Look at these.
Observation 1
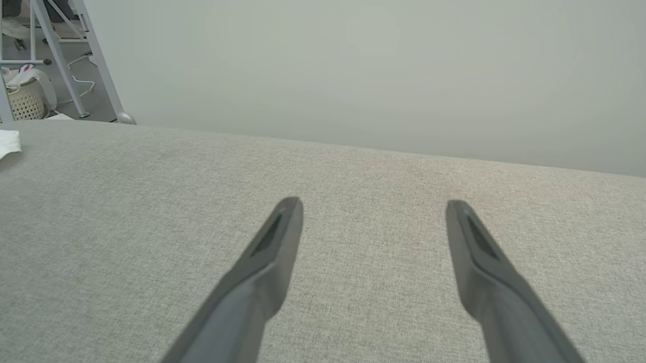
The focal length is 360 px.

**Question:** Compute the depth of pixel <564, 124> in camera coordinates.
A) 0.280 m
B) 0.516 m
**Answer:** B) 0.516 m

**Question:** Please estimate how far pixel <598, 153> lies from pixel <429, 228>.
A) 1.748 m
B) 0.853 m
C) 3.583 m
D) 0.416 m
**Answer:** D) 0.416 m

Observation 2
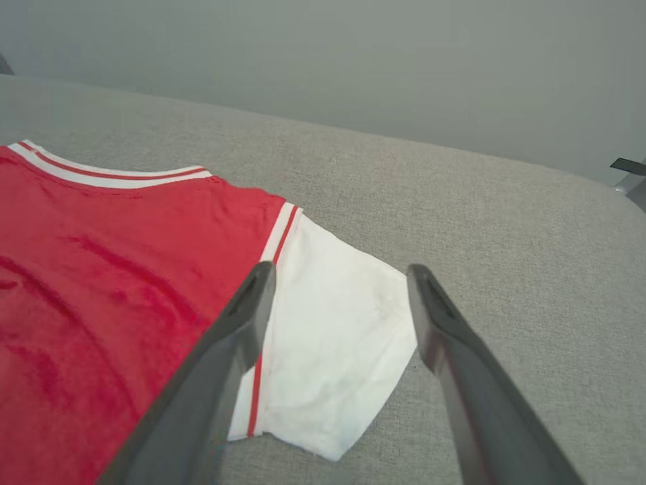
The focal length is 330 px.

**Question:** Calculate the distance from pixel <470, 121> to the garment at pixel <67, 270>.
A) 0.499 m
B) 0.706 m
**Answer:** A) 0.499 m

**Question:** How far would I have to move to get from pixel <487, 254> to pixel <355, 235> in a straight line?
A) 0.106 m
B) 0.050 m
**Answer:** A) 0.106 m

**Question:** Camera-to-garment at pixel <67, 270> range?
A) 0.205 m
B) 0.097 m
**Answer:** A) 0.205 m

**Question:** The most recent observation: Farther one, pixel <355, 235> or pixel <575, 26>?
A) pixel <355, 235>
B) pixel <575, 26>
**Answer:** B) pixel <575, 26>

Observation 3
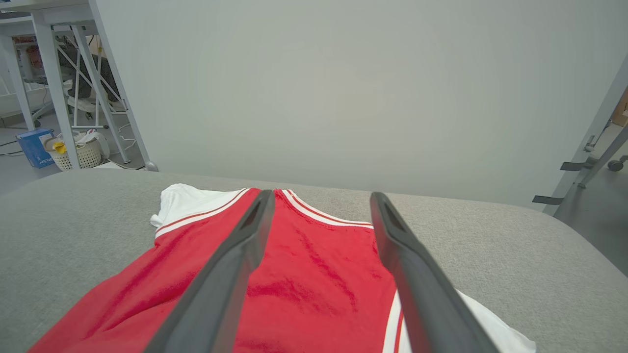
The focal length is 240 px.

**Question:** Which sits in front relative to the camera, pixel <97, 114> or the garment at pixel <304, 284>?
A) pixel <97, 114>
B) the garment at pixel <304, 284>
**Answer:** B) the garment at pixel <304, 284>

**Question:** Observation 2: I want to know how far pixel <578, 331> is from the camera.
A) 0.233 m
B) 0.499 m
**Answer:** A) 0.233 m

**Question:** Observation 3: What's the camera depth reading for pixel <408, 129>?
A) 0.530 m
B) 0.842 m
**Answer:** A) 0.530 m

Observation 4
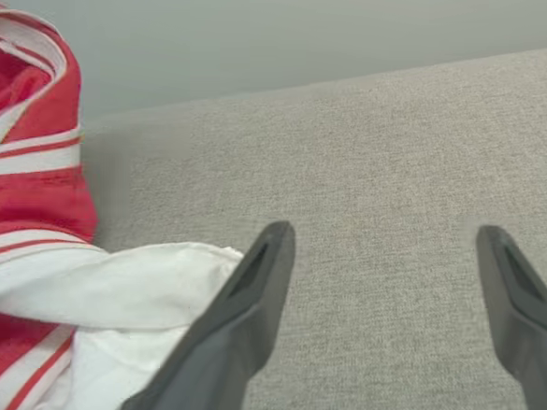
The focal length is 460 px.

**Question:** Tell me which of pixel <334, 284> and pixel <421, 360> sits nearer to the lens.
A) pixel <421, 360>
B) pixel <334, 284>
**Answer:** A) pixel <421, 360>

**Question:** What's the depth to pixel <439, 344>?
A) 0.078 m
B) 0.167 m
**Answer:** B) 0.167 m

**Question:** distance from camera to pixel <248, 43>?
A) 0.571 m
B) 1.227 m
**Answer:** A) 0.571 m

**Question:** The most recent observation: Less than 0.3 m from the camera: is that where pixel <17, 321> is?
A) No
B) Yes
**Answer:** B) Yes

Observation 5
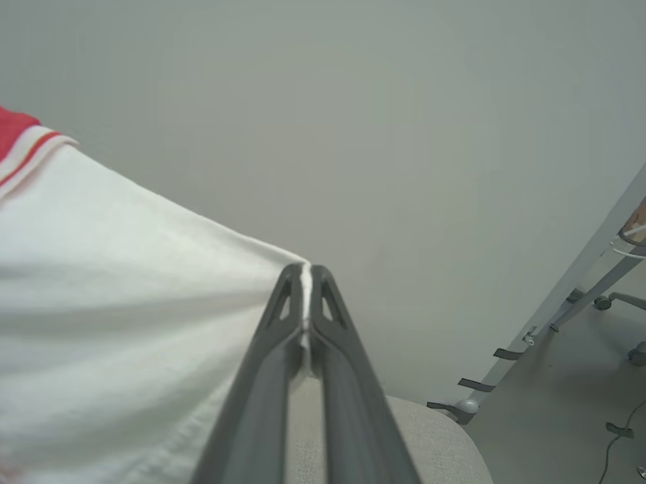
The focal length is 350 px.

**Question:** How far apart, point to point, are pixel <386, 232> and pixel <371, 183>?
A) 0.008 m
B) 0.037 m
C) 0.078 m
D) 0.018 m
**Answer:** C) 0.078 m

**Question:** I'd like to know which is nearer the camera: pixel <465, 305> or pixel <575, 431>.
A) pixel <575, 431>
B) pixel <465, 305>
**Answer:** B) pixel <465, 305>

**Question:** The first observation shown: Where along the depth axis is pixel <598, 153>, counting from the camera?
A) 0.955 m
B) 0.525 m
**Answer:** B) 0.525 m

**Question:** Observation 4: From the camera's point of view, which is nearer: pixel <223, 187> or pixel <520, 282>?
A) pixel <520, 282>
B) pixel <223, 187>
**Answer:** A) pixel <520, 282>

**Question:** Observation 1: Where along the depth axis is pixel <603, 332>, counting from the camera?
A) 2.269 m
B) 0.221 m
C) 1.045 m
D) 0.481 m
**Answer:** B) 0.221 m

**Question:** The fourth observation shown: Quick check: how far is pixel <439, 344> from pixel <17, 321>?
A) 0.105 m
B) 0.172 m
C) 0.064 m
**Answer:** B) 0.172 m

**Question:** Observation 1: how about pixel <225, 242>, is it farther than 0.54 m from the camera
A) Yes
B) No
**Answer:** B) No

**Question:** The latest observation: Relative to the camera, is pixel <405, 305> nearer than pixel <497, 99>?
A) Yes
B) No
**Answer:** B) No

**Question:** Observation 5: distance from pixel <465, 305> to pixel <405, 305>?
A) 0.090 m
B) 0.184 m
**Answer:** A) 0.090 m

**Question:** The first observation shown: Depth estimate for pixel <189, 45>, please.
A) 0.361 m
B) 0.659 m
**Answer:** B) 0.659 m

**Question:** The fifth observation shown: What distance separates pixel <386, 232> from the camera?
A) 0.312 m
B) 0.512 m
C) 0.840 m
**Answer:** B) 0.512 m

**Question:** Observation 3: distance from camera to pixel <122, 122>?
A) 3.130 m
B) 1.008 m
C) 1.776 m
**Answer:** C) 1.776 m

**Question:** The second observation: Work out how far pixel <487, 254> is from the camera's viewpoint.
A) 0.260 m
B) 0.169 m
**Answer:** A) 0.260 m

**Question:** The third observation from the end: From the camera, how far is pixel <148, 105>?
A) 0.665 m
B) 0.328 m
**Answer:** A) 0.665 m

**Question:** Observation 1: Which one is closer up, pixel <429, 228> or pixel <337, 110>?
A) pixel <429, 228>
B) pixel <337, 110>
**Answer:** A) pixel <429, 228>

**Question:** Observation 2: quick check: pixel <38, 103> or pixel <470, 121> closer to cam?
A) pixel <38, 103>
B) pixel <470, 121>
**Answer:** A) pixel <38, 103>

